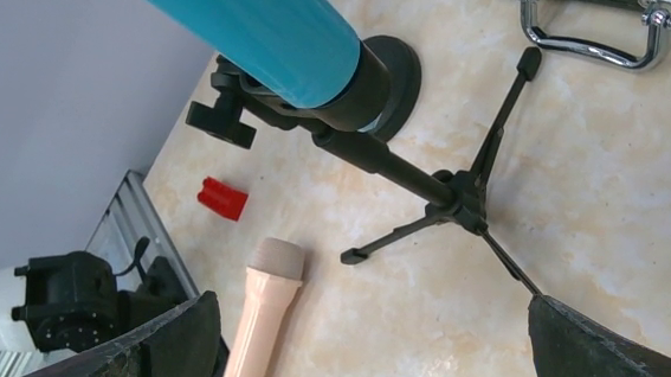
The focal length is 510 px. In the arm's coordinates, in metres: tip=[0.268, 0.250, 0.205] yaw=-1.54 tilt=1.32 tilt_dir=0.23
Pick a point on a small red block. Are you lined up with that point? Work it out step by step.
Small red block: pixel (221, 197)
Where the gripper would land if it went straight down: (584, 372)
Offset right in the picture ≈ -0.346 m
Offset up in the picture ≈ 0.205 m
Picture right, in the arm's axes = (cos(yaw), sin(yaw)) = (cos(-1.54), sin(-1.54)) = (0.031, -1.000)
Picture up, in the arm's axes = (-sin(yaw), cos(yaw)) = (1.000, 0.031)
Move = offset right × picture right + offset up × picture up = -0.346 × (0.031, -1.000) + 0.205 × (1.000, 0.031) = (0.194, 0.352) m
Goal = tip + move = (0.268, 0.250) + (0.194, 0.352) = (0.462, 0.602) m
Distance to move = √(0.194² + 0.352²) = 0.402 m
Lined up (within 0.02 m)? 0.402 ≥ 0.02, so no
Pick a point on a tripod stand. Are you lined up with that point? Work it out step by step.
Tripod stand: pixel (455, 191)
Where the gripper would land if it went straight down: (584, 372)
Offset right in the picture ≈ -0.051 m
Offset up in the picture ≈ 0.111 m
Picture right, in the arm's axes = (cos(yaw), sin(yaw)) = (cos(-1.54), sin(-1.54)) = (0.031, -1.000)
Picture up, in the arm's axes = (-sin(yaw), cos(yaw)) = (1.000, 0.031)
Move = offset right × picture right + offset up × picture up = -0.051 × (0.031, -1.000) + 0.111 × (1.000, 0.031) = (0.109, 0.054) m
Goal = tip + move = (0.268, 0.250) + (0.109, 0.054) = (0.377, 0.304) m
Distance to move = √(0.109² + 0.054²) = 0.122 m
Lined up (within 0.02 m)? 0.122 ≥ 0.02, so no
